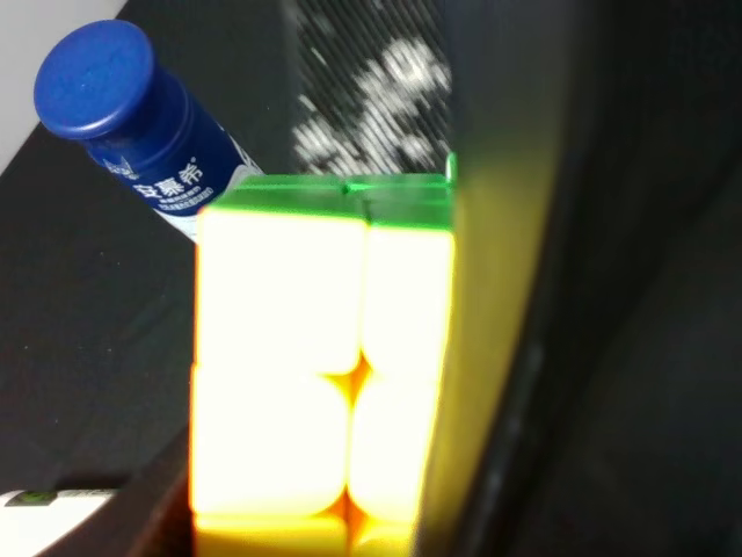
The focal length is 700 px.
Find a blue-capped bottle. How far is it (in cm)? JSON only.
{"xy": [104, 95], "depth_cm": 24.5}
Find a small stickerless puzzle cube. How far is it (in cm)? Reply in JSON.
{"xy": [322, 289], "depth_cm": 7.8}
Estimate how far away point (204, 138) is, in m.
0.289
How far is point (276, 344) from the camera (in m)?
0.079
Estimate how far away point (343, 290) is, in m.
0.078
